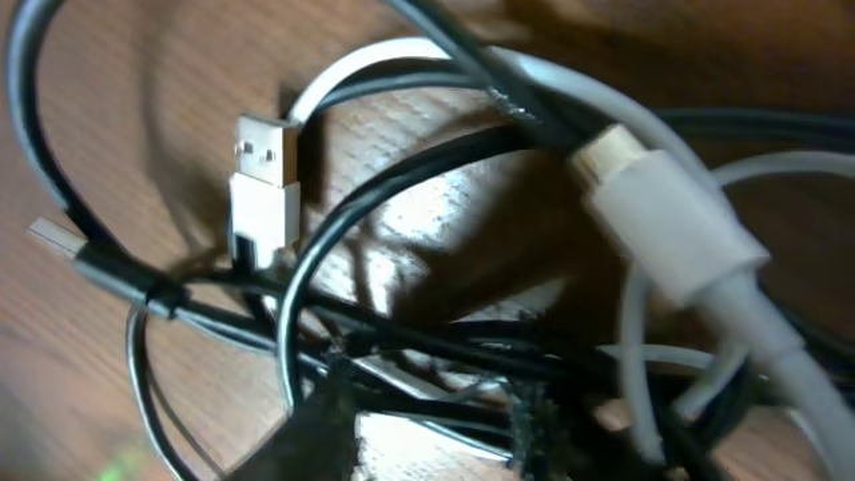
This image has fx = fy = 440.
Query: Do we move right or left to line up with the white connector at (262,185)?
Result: Left, that's it.
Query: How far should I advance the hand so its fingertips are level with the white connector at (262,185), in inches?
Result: 0.7 inches or so.
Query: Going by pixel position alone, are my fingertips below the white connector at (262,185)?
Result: Yes.
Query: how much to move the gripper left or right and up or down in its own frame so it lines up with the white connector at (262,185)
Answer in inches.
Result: Move 1.4 inches left and 1.7 inches up.
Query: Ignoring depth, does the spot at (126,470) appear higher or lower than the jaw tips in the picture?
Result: In the picture, the spot at (126,470) appears lower than the jaw tips.
